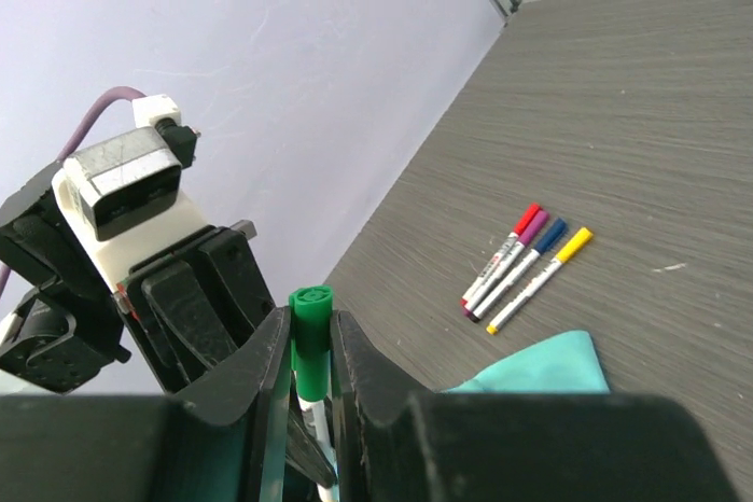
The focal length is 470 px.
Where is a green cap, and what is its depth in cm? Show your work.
Location: (312, 298)
Edges: (310, 288), (310, 401)
Size in pixels = 401 - 288 = 113 px
True size ≈ 3.6 cm
Distance = focal length * true size / size in pixels = 470 * 3.6 / 113 = 15.0 cm
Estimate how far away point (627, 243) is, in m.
0.426
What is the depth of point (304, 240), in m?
0.797
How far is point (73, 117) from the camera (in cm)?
60.6
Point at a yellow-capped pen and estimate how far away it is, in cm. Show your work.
Location: (580, 239)
Edges: (488, 331), (588, 231)
Size in pixels = sqrt((588 - 488)^2 + (331 - 231)^2) = 141 px
True size ≈ 13.7 cm
Distance = focal length * true size / size in pixels = 470 * 13.7 / 141 = 45.7 cm
